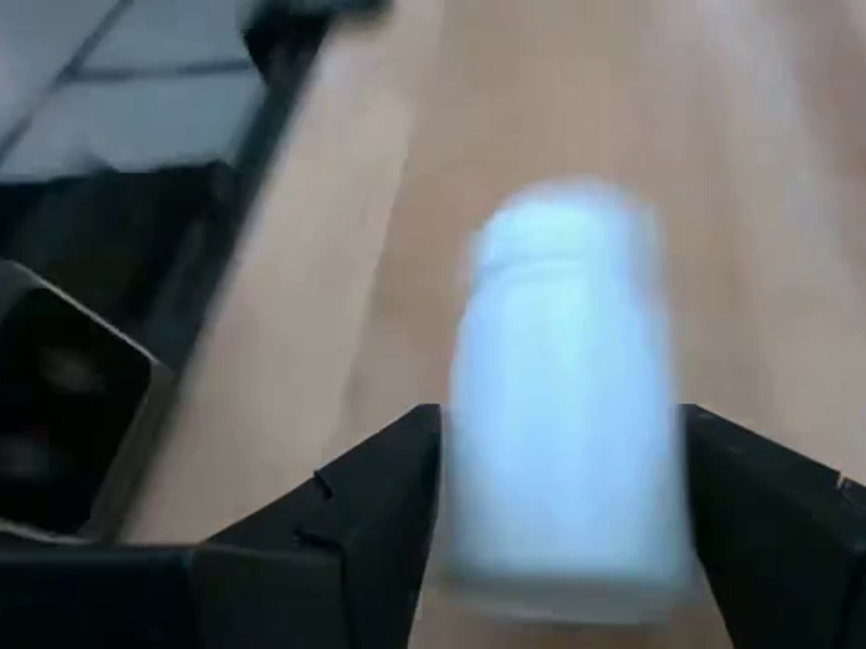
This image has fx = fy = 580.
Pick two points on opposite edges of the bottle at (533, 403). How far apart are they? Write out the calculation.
Physical size ≈ 3.9 cm
Endpoints: (449, 406), (674, 400)
Size in pixels = √((674 - 449)² + (406 - 400)²) = 225 px
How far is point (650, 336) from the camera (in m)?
0.11
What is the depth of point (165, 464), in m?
0.13
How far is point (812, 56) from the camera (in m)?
0.17
